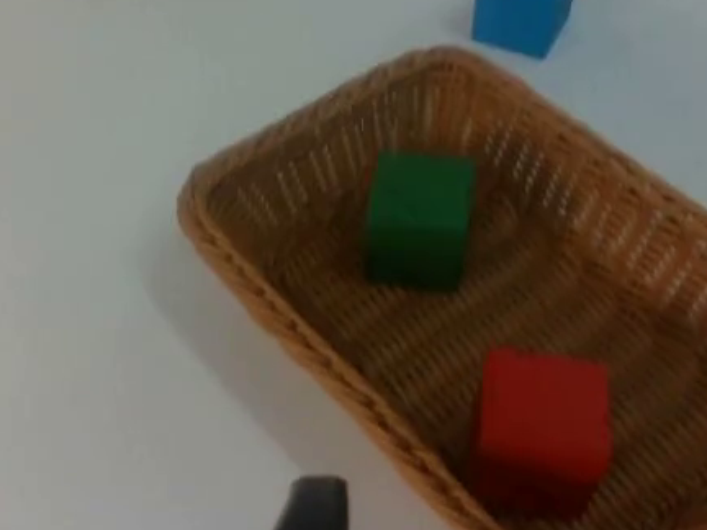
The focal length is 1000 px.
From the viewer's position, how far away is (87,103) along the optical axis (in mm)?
626

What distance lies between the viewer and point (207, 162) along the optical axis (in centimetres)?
49.5

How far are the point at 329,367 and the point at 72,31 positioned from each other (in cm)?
36.6

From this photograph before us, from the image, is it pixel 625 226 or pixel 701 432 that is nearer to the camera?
pixel 701 432

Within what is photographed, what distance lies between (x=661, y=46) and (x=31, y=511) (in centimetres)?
46.6

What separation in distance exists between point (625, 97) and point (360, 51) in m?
0.169

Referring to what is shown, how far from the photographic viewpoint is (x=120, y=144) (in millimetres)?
601

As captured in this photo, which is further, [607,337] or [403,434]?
[607,337]

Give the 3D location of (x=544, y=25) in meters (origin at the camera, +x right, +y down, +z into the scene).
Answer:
(0.117, -0.147, 0.621)

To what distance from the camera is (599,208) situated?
0.504 m

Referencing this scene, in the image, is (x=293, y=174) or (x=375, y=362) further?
(x=293, y=174)

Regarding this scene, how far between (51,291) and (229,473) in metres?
0.149

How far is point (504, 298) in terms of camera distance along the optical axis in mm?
509

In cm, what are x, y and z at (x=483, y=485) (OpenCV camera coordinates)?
(5.4, 9.2, 42.1)

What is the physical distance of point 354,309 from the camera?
1.658 ft

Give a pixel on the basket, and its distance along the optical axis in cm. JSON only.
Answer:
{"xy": [244, 267], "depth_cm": 45.4}

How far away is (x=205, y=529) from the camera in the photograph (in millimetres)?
442

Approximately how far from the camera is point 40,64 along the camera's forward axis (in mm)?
650
